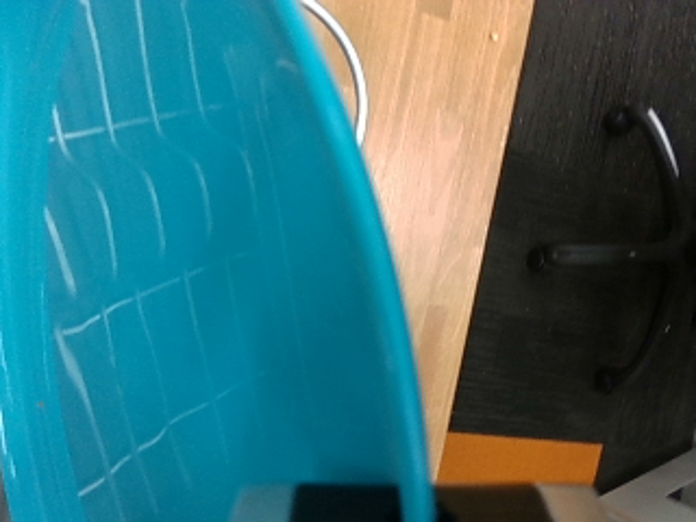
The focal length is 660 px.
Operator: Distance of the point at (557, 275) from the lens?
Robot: 1.50 metres
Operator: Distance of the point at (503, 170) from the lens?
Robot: 1.40 metres
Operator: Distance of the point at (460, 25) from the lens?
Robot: 0.44 metres
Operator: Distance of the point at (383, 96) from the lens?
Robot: 0.42 metres
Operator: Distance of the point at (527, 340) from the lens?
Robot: 1.48 metres
